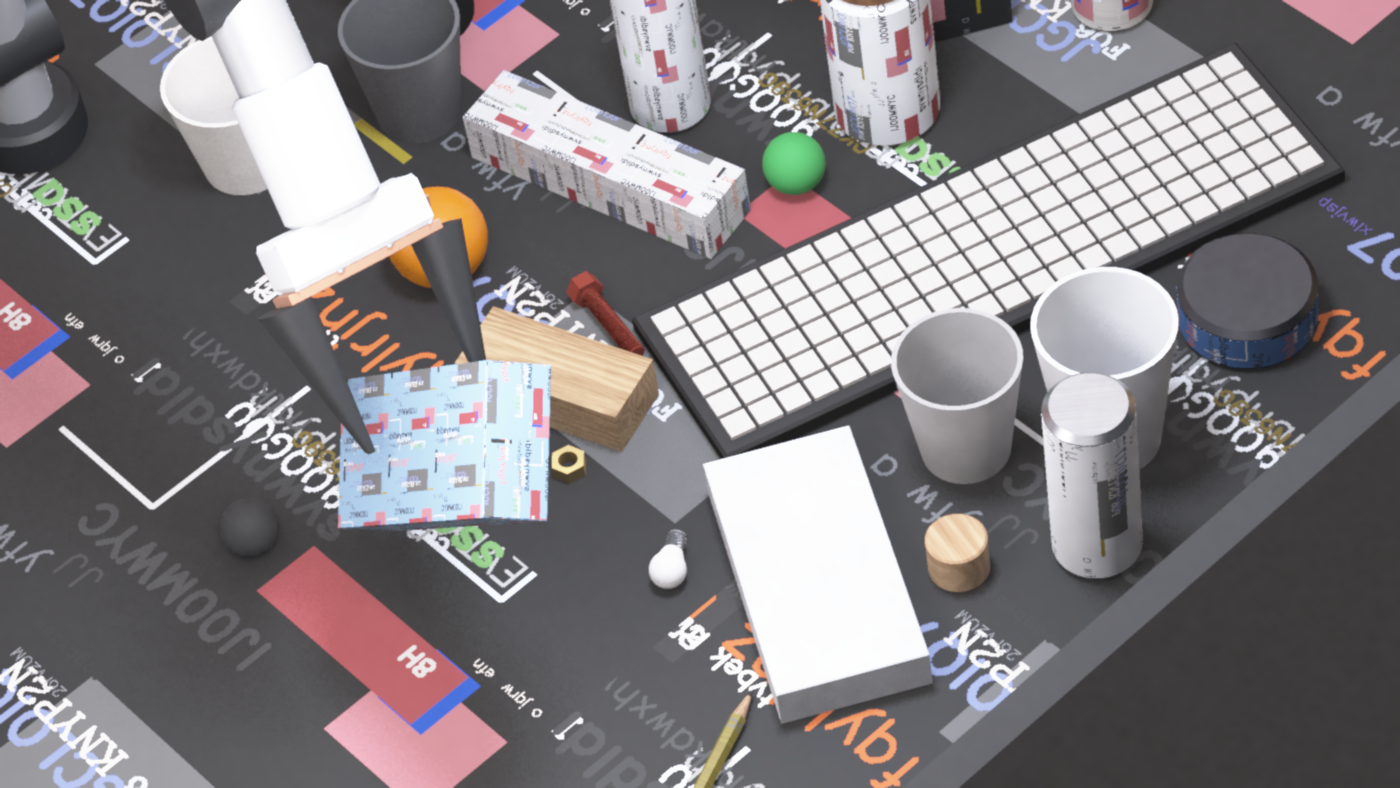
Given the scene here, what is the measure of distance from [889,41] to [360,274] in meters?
0.367

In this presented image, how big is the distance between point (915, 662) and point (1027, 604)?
0.088 meters

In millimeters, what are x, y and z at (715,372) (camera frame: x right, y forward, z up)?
(9, 2555, 13)

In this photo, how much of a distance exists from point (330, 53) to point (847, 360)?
0.460m

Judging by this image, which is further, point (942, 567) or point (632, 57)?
point (632, 57)

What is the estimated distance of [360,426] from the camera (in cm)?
231.0

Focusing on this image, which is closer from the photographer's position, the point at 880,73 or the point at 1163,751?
the point at 1163,751

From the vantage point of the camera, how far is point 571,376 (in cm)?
254.4

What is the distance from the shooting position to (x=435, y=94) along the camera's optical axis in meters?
2.690

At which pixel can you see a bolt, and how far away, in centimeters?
(592, 299), 260.7 centimeters

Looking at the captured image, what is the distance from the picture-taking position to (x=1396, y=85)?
2.663 meters

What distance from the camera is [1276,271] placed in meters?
2.532

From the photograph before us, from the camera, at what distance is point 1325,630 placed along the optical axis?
7.235 ft

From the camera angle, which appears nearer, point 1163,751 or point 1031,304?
point 1163,751

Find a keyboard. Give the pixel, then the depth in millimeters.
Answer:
(984,247), 2594 millimeters

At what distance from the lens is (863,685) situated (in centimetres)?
239.8

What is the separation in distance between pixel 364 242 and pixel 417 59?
0.458 m

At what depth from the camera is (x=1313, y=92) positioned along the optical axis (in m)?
2.667

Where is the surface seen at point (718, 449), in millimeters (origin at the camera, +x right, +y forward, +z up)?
(11, 2525, -33)
